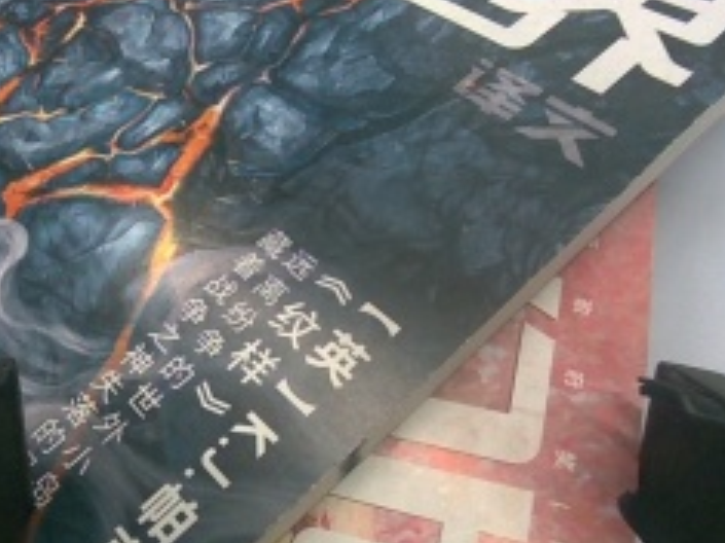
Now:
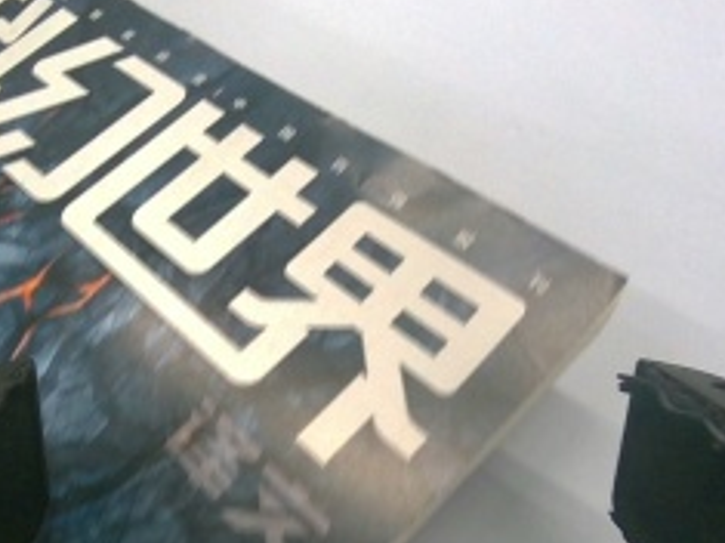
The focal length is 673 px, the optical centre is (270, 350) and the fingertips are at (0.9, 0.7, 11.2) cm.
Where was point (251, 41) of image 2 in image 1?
out of view
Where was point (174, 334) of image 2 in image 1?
[442, 20]
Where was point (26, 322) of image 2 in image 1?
[299, 20]
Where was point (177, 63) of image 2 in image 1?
out of view
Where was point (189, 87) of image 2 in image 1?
out of view
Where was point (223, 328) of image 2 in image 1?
[487, 15]
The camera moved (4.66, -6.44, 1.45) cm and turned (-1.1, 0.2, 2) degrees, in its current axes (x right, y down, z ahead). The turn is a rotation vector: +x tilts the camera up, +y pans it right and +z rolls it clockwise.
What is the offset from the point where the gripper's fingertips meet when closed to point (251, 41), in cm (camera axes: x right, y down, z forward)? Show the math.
Match in image 1: out of view, so can't triangulate
Depth ≈ 19.4 cm
Right of the camera = (x - centre x) * depth / focal length = (251 - 270) * 19.4 / 673 = -0.5 cm
Down from the camera = (y - centre y) * depth / focal length = (41 - 350) * 19.4 / 673 = -8.9 cm
Offset = (right, down, depth) - fingertips = (-0.5, -8.9, 19.4) - (0.9, 0.7, 11.2) = (-1.4, -9.6, 8.2) cm
Between the fingers? no
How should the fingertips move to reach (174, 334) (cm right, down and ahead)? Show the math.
Match in image 1: (442, 20)
Lens distortion: small
Without the rotation = (442, 20) rotated by (1.1, -0.2, -2) degrees = (429, -2)
Shift in y = -2 - 334 = -336 px
Pixels from centre = -2 - 350 = -352 px
Depth = (focal length * move down - pixels from centre * move ahead) / shift = (673 * (-6.44) - (-352) * 1.45) / (-336) = (-4334.12 - (-510.4)) / (-336) = -3823.72 / (-336) = 11.4 cm
Right of the camera = (x - centre x) * depth / focal length = (174 - 270) * 11.4 / 673 = -1.6 cm
Down from the camera = (y - centre y) * depth / focal length = (334 - 350) * 11.4 / 673 = -0.3 cm
Offset = (right, down, depth) - fingertips = (-1.6, -0.3, 11.4) - (0.9, 0.7, 11.2) = (-2.5, -1.0, 0.2) cm
Between the fingers? maybe
